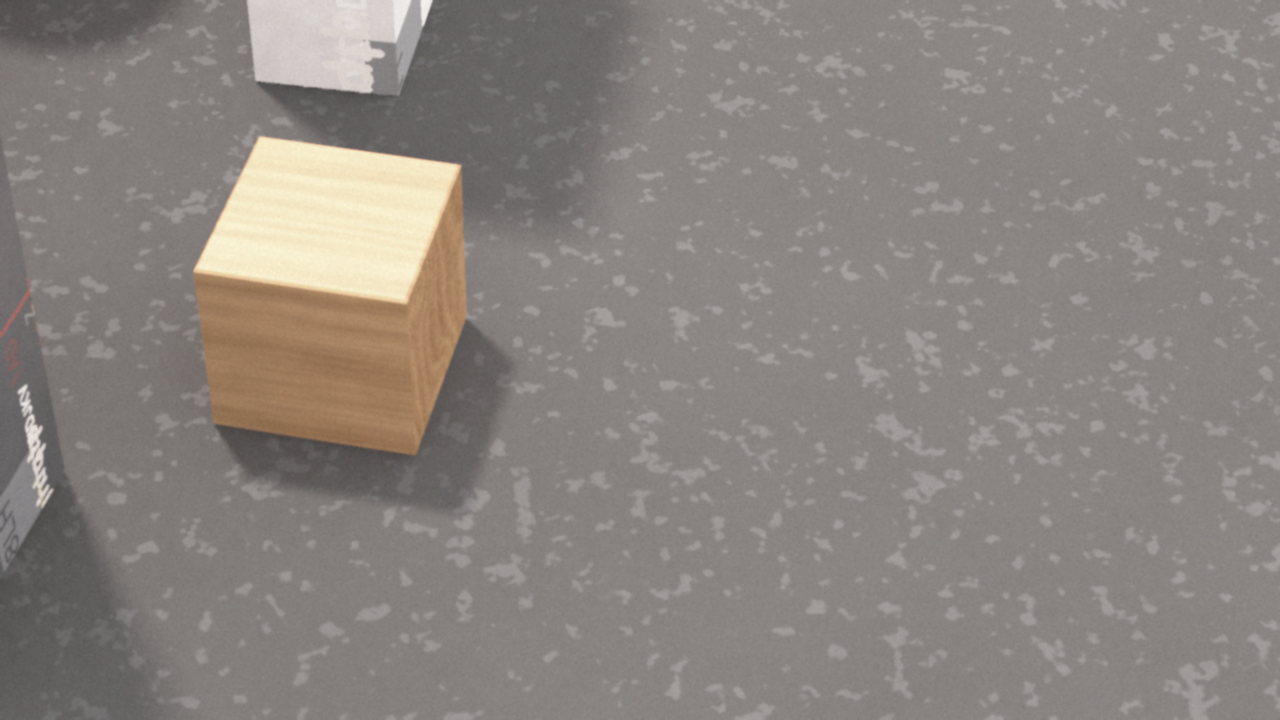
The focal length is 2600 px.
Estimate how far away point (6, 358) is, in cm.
51.5
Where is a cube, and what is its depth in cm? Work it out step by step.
Position in the image: (333, 294)
Edge pixels: (309, 438), (350, 150)
Apparent size = sqrt((350 - 309)^2 + (438 - 150)^2) = 291 px
Actual size: about 6.3 cm
Depth = focal length * actual size / apparent size = 2600 * 6.3 / 291 = 56.3 cm
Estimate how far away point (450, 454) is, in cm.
56.2
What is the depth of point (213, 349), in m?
0.551
